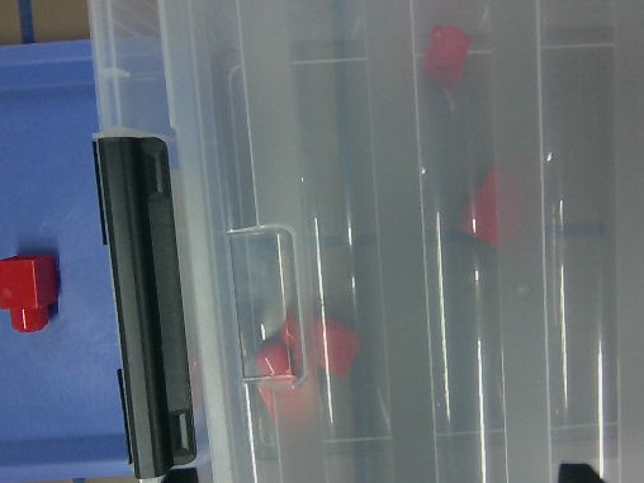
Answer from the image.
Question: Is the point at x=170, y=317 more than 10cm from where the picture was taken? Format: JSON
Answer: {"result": true}

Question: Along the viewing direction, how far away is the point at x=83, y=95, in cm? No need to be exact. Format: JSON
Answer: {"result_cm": 46}

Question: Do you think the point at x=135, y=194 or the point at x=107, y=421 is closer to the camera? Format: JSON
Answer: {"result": "point at x=135, y=194"}

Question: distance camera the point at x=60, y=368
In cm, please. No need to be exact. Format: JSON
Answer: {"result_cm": 48}

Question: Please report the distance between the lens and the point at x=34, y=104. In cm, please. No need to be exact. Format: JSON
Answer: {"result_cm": 46}

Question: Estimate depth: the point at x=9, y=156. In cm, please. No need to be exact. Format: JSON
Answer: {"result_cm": 46}

